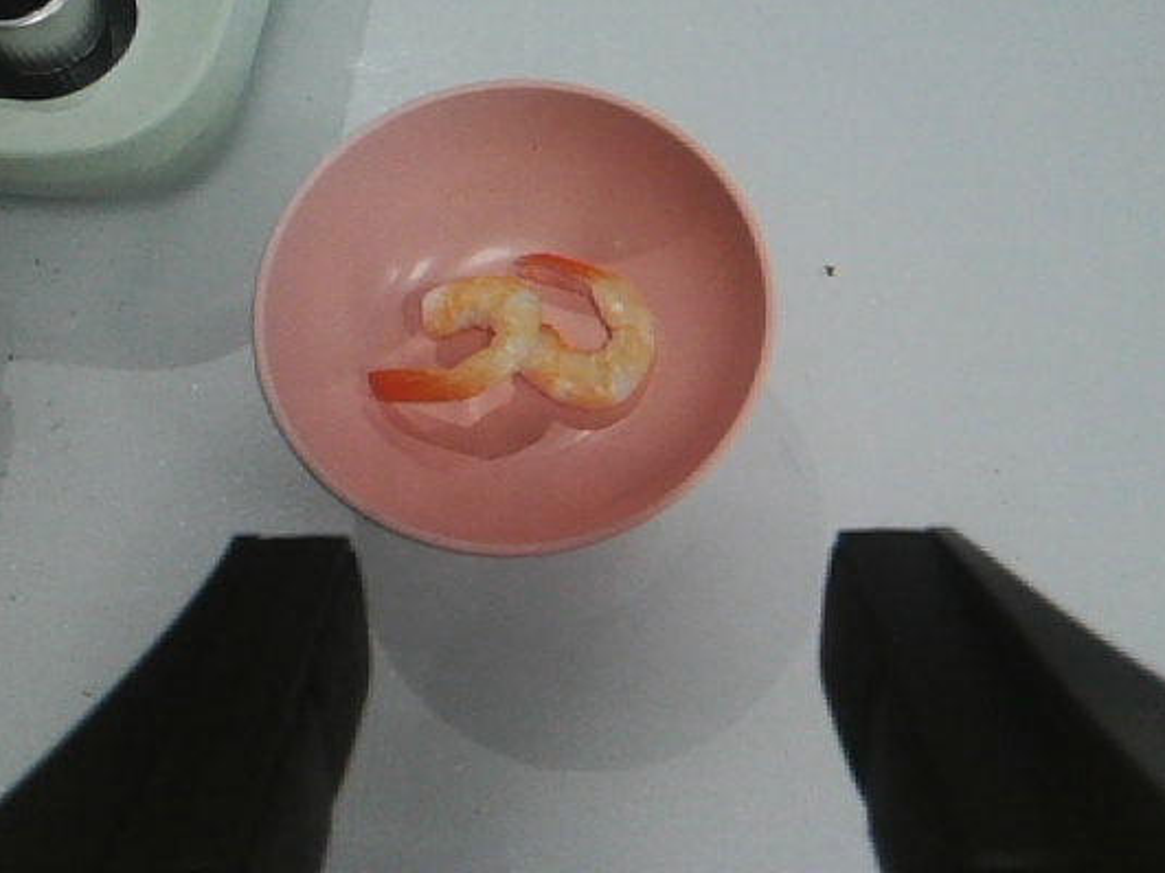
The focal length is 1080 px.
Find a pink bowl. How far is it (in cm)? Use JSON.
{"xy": [477, 176], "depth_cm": 32.3}
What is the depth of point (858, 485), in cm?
32.2
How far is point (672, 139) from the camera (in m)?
0.30
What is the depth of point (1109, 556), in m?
0.31
